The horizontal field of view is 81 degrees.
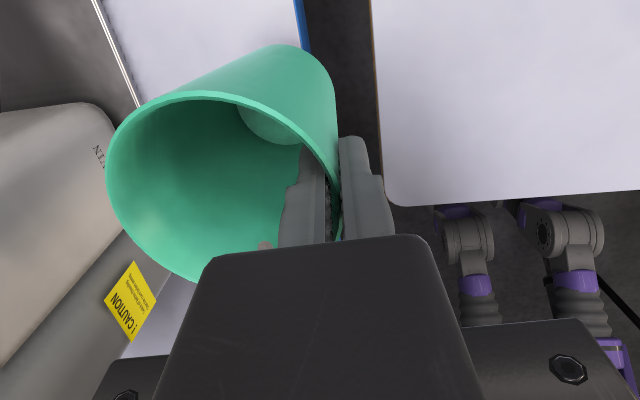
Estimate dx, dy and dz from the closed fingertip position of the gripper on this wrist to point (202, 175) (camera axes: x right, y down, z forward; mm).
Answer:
(-70, 6, 37)

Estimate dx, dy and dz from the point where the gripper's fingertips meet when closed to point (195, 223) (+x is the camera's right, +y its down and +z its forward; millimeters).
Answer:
(-68, 31, 18)

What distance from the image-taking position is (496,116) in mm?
290

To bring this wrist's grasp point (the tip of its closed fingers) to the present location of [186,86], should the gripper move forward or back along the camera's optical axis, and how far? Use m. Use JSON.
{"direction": "back", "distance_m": 0.038}

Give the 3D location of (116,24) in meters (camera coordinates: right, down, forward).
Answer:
(-0.152, -0.131, 0.280)

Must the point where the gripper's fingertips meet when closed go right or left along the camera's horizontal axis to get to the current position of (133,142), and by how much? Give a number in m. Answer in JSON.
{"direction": "left", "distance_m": 0.078}

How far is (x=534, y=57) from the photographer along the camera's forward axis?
265 mm

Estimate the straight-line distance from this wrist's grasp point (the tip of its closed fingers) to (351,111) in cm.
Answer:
94.9

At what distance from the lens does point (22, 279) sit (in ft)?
0.71

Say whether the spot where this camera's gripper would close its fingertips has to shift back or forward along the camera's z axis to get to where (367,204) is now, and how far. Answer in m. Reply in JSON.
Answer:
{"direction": "back", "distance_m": 0.054}

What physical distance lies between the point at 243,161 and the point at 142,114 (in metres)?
0.11

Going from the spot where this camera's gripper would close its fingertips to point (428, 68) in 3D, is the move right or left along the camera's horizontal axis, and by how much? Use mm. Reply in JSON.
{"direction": "right", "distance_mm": 74}

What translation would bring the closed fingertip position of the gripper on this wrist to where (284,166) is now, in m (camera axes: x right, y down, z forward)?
(-0.029, -0.002, 0.077)

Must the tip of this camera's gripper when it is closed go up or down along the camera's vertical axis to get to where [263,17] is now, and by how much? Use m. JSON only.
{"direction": "up", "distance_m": 0.111}

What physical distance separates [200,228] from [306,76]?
91mm

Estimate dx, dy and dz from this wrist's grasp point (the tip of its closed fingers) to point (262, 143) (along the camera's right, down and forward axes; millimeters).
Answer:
(-46, -20, 95)

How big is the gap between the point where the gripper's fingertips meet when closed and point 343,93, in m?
0.93

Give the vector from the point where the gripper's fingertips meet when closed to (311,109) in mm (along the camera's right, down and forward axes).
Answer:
(-10, -16, -19)

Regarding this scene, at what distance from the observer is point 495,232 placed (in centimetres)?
126.4

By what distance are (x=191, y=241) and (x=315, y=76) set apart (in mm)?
105
